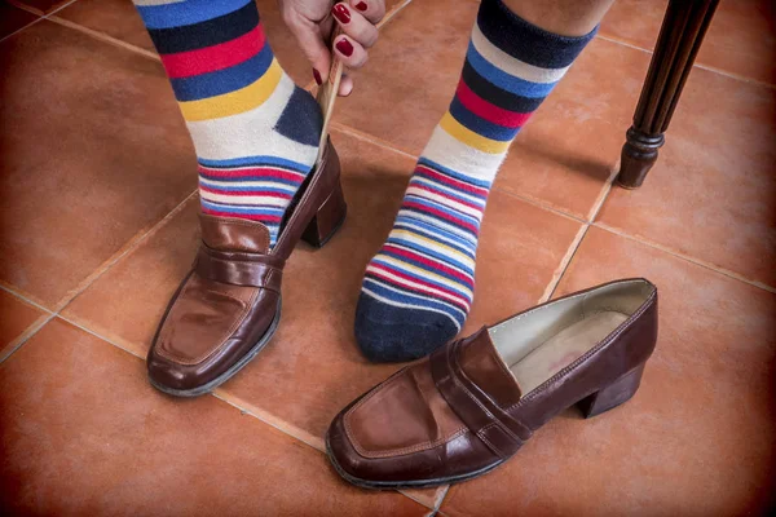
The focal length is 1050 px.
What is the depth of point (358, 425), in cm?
68.5
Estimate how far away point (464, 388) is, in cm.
67.6
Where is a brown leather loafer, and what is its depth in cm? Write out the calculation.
Location: (497, 390)
Endpoints: (334, 465), (655, 313)
Size in the image = sqrt((655 - 334)**2 + (465 - 313)**2) = 355 px
Physical size ~ 23.1 cm
Depth = focal length * physical size / size in the image = 1050 * 23.1 / 355 = 68.3 cm
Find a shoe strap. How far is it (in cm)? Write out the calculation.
Location: (476, 405)
Endpoints: (432, 354), (516, 451)
Size in the image = sqrt((516 - 432)**2 + (451 - 354)**2) = 128 px
Physical size ~ 8.3 cm
Depth = focal length * physical size / size in the image = 1050 * 8.3 / 128 = 68.1 cm
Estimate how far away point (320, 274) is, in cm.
82.5
